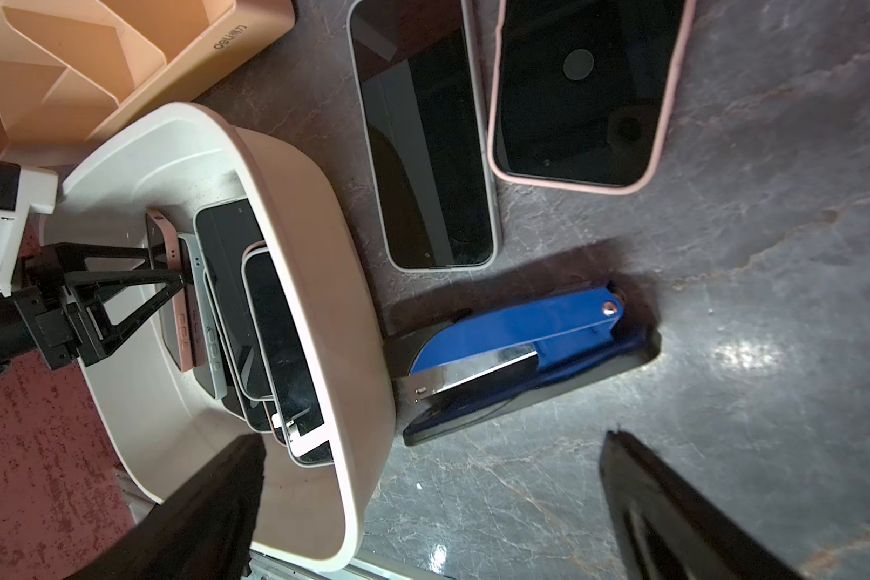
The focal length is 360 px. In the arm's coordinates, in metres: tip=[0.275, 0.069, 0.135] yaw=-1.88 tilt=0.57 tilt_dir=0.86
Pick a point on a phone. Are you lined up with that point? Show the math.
Phone: pixel (410, 20)
Going straight down, the gripper lands at: (532, 314)
Gap right in the image ≈ -0.080 m
Gap up in the image ≈ 0.135 m
Image right, in the arm's axes = (cos(yaw), sin(yaw)) = (cos(-1.88), sin(-1.88)) = (-0.304, -0.953)
Image up, in the arm's axes = (-sin(yaw), cos(yaw)) = (0.953, -0.304)
Move = gap right * image right + gap up * image up = -0.080 * (-0.304, -0.953) + 0.135 * (0.953, -0.304) = (0.153, 0.035) m
Target = tip + move = (0.275, 0.069) + (0.153, 0.035) = (0.428, 0.104) m
Length of the move = sqrt(0.153^2 + 0.035^2) = 0.157 m
Lined up (within 0.02 m)? 0.157 >= 0.02, so no
